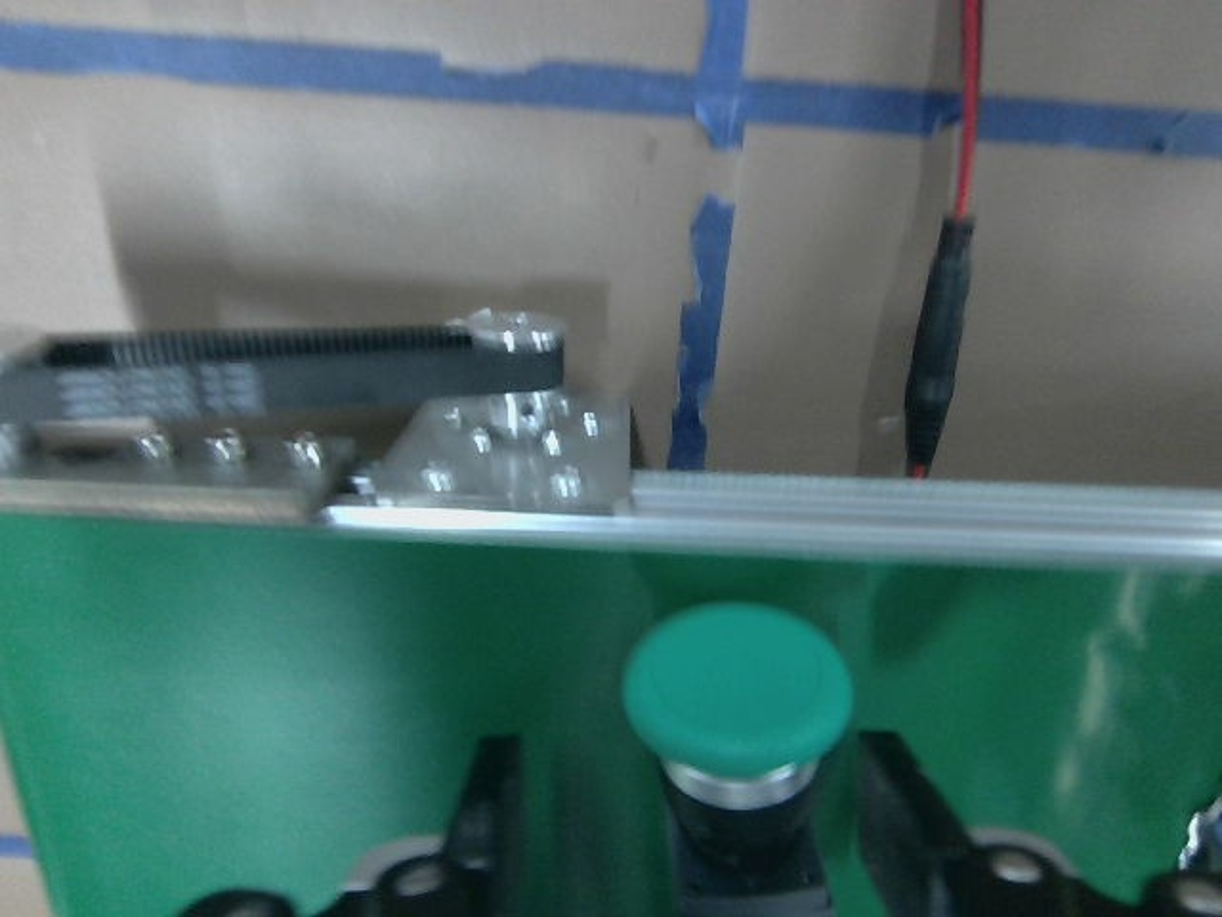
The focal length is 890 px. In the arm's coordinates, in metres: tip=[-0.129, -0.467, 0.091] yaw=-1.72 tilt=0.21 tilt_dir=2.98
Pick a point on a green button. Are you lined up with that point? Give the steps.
Green button: pixel (736, 688)
Going straight down, the gripper lands at: (684, 779)
Gap right in the picture: about 0.010 m
Gap up in the picture: about 0.015 m
Picture right, in the arm's axes = (cos(yaw), sin(yaw)) = (cos(-1.72), sin(-1.72)) = (-0.149, -0.989)
Picture up, in the arm's axes = (-sin(yaw), cos(yaw)) = (0.989, -0.149)
Move = gap right * picture right + gap up * picture up = 0.010 * (-0.149, -0.989) + 0.015 * (0.989, -0.149) = (0.013, -0.012) m
Goal = tip + move = (-0.129, -0.467) + (0.013, -0.012) = (-0.116, -0.479) m
Length of the move = sqrt(0.013^2 + (-0.012)^2) = 0.018 m
Lined up (within 0.02 m)? 0.018 < 0.02, so yes
